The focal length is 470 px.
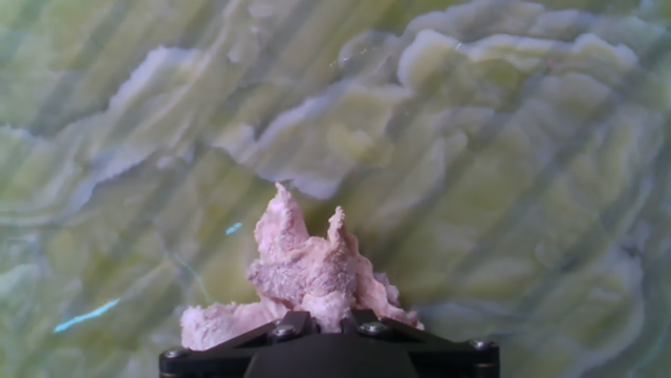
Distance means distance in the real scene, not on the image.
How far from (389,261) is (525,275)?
7.6cm

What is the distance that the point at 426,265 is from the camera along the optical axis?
268 mm

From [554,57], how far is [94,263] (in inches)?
11.16

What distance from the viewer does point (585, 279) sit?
0.864 ft

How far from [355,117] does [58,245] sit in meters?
0.191

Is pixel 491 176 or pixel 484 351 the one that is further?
pixel 491 176

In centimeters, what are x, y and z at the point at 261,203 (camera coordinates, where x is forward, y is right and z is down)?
(27.0, -4.4, 1.1)

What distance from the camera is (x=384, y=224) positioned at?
267 millimetres

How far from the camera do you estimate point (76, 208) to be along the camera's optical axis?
278 millimetres

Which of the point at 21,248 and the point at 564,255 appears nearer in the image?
the point at 564,255

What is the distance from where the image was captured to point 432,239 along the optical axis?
266mm

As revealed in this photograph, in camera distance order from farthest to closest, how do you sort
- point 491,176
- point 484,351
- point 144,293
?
point 144,293 > point 491,176 > point 484,351

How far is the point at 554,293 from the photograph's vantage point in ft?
0.870

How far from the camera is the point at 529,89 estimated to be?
0.254m

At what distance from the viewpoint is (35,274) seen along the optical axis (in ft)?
0.934

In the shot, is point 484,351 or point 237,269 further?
point 237,269

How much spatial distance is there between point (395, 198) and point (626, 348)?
15.3 cm

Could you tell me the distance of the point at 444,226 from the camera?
0.869 ft

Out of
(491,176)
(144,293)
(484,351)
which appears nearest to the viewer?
(484,351)

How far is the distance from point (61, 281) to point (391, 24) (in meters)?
0.243

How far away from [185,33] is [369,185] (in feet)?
0.434

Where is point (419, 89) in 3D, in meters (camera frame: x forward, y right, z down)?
(0.258, 0.044, -0.052)

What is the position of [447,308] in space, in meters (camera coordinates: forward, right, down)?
(0.270, 0.062, 0.070)
